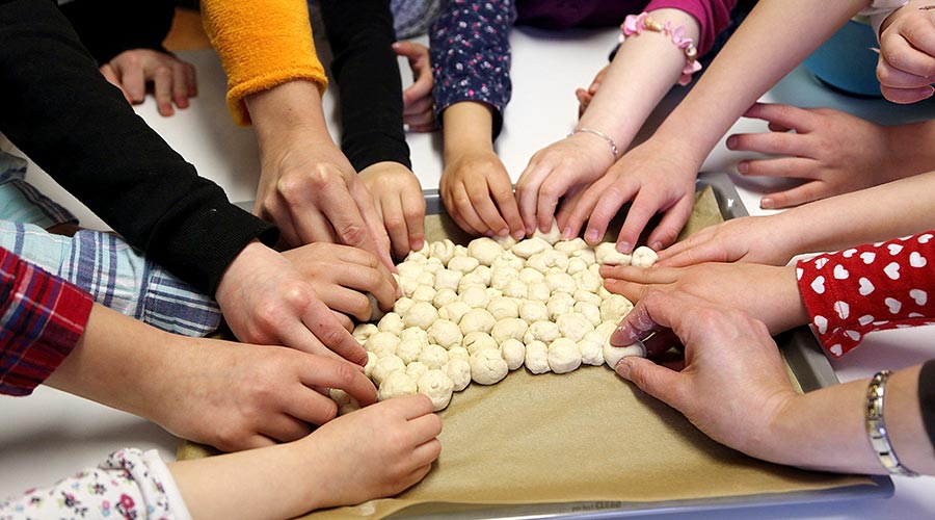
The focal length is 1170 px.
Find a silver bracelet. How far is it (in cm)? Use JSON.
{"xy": [881, 426], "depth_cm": 61.9}
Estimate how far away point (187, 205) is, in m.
0.719
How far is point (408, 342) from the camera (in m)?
0.725
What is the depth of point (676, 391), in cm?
68.1
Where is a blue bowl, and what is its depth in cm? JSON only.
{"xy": [848, 60], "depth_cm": 91.3}
